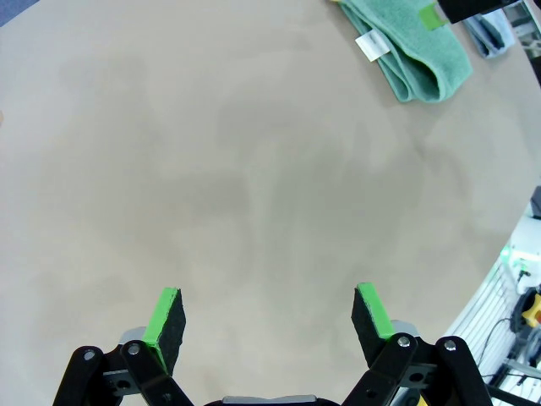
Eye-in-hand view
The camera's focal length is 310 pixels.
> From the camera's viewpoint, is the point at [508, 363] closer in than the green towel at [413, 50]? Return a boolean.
false
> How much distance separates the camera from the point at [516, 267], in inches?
23.4 inches
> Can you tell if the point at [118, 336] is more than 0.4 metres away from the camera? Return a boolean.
false
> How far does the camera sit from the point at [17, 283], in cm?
19.3 centimetres
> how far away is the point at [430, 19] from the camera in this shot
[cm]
21.0 centimetres
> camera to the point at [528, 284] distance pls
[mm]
595 millimetres
